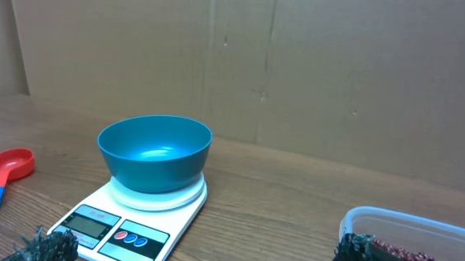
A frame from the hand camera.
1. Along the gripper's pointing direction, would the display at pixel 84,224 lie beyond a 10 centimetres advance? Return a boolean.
True
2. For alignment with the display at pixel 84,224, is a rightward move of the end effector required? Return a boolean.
False
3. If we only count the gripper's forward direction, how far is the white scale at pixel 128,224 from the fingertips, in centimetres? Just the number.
19.9
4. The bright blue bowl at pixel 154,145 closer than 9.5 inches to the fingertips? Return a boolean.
False
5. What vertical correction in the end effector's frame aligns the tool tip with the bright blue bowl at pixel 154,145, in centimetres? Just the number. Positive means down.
12.3
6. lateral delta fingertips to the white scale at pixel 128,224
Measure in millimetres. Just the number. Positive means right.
-103
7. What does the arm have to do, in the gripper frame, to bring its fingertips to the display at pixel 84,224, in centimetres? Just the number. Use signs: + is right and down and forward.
[-15.9, 15.9, 19.6]
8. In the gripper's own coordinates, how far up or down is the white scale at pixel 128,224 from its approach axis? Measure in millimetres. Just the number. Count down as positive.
159
